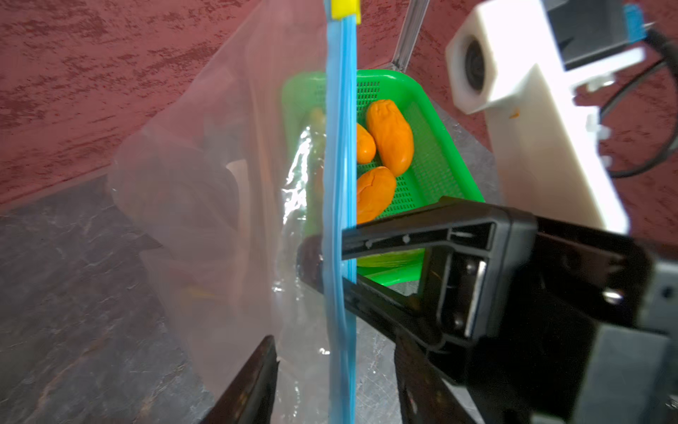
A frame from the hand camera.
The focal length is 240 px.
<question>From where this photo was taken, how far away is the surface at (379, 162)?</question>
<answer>47.1 cm</answer>
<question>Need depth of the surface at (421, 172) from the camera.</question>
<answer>44.2 cm</answer>
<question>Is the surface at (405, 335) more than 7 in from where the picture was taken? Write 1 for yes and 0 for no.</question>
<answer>0</answer>
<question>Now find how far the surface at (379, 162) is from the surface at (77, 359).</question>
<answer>51.0 cm</answer>
